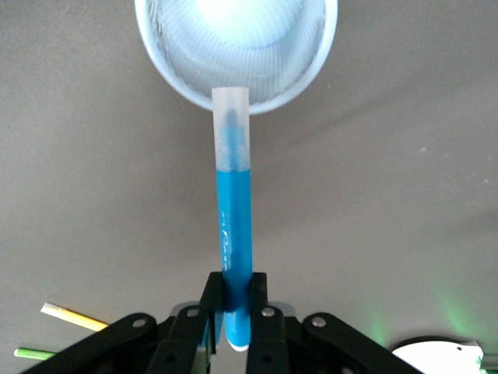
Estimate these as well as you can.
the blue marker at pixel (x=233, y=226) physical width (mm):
15
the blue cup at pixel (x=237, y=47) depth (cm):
23
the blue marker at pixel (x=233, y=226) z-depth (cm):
14
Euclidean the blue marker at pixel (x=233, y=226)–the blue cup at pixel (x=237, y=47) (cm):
15
